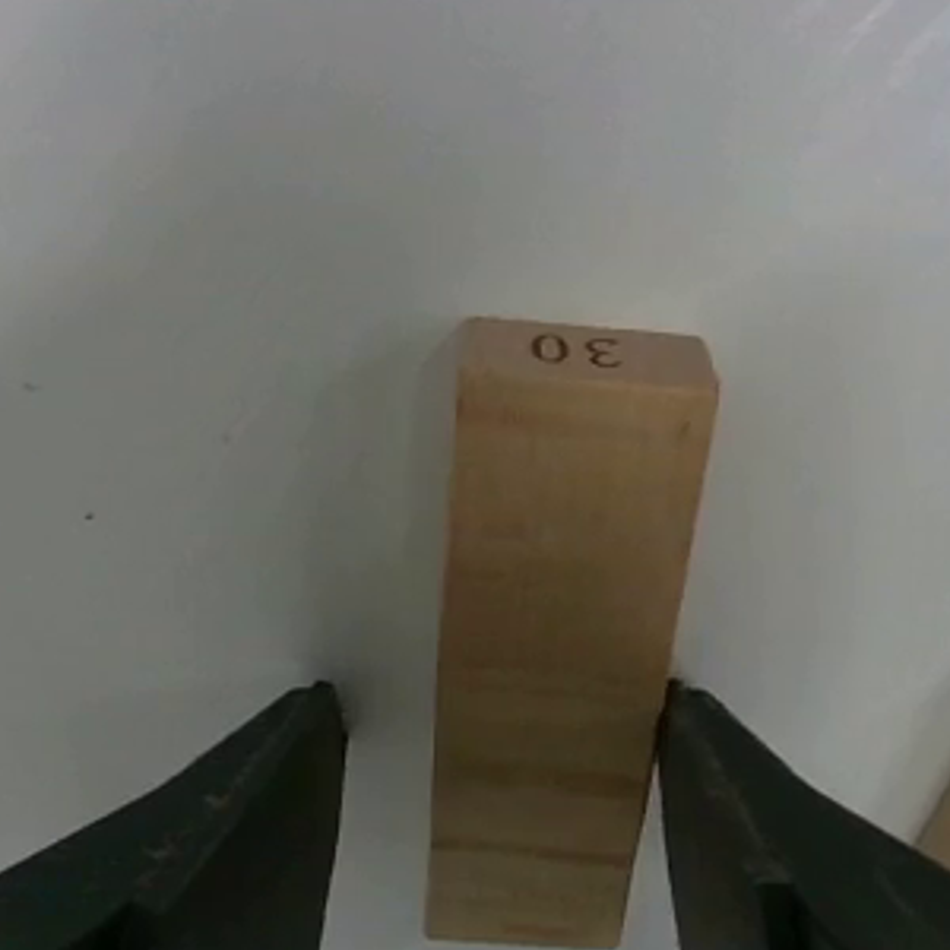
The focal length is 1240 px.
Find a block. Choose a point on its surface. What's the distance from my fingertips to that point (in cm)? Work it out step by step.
Where the fingertips would meet: at (494, 716), depth: about 14.9 cm
Block: at (584, 425), depth: about 11.7 cm
Ahead = object depth - fingertip depth = 11.7 - 14.9 = -3.2 cm
Right of the fingertips: about 1.0 cm
Down from the fingertips: about -3.1 cm
Straight-line distance = sqrt(ahead^2 + right^2 + down^2) = sqrt((-3.2)^2 + 1.0^2 + (-3.1)^2) = 4.6 cm
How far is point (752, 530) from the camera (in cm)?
13.8
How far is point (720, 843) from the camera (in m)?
0.103
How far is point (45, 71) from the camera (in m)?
0.113
